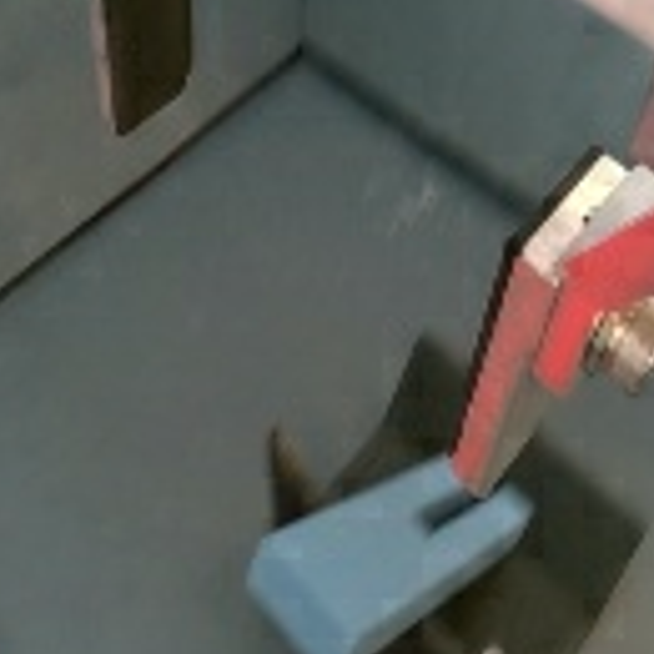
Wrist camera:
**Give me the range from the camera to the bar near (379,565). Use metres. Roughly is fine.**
0.27

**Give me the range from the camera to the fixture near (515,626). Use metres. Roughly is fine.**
0.35

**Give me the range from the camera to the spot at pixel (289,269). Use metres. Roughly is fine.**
0.47

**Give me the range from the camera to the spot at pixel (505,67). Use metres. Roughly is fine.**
0.49

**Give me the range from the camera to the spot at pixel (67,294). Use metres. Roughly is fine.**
0.46

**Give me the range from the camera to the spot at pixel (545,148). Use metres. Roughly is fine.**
0.48

